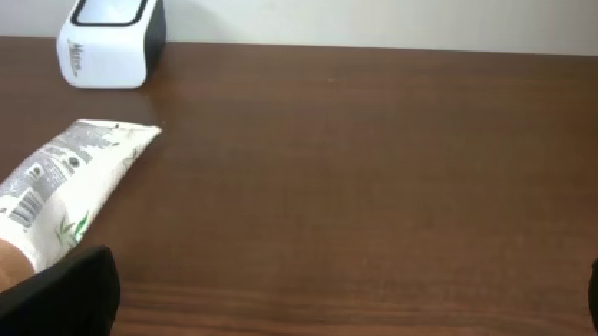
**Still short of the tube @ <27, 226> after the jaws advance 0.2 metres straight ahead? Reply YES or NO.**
NO

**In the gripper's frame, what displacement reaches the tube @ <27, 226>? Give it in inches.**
Left by 7.1 inches; down by 3.9 inches; forward by 5.2 inches

